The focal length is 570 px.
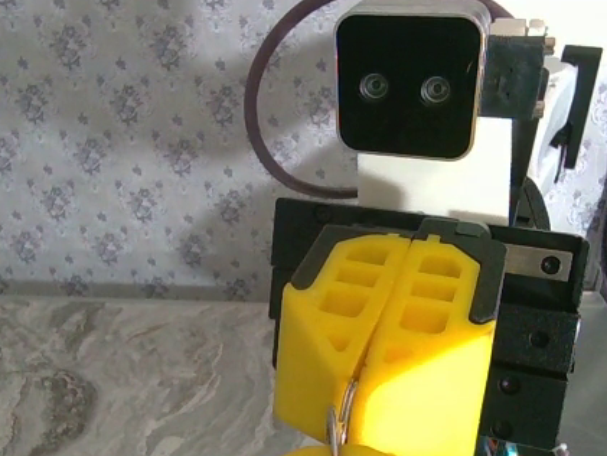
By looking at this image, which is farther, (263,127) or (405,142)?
(263,127)

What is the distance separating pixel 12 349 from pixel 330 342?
62.1 centimetres

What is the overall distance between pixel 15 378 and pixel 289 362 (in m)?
0.561

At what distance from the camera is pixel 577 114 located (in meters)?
0.470

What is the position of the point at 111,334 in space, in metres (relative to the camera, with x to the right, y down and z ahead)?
(-0.221, 0.123, 0.654)

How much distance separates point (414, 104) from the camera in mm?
164

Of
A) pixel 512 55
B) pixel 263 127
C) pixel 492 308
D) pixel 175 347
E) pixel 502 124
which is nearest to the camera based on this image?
pixel 492 308

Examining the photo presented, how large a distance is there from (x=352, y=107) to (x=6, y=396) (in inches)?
21.31

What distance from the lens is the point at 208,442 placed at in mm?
504

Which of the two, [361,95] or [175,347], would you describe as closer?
[361,95]

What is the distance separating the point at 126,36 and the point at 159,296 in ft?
1.135

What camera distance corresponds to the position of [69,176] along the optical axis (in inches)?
29.12

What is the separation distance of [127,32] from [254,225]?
10.65 inches

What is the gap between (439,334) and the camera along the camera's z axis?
0.384 feet

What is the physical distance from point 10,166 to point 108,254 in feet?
0.536

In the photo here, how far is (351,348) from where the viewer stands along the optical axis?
4.49 inches

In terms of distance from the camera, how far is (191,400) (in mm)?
554

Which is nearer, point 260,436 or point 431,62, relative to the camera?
point 431,62

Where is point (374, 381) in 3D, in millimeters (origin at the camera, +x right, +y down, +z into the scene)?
(13, 29, 106)

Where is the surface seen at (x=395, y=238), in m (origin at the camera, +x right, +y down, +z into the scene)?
(0.026, 0.003, 0.156)

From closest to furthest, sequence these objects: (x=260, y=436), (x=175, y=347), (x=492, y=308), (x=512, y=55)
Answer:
(x=492, y=308) < (x=512, y=55) < (x=260, y=436) < (x=175, y=347)

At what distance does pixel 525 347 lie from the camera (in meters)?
0.168

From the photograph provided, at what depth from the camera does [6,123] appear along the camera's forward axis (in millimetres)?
715
